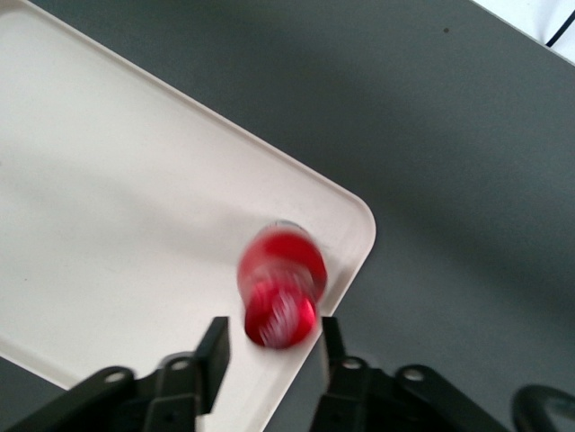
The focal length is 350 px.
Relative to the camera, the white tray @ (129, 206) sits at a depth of 298 mm.
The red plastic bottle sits 147 mm from the camera.
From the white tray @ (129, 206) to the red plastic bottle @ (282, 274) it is 206 mm.
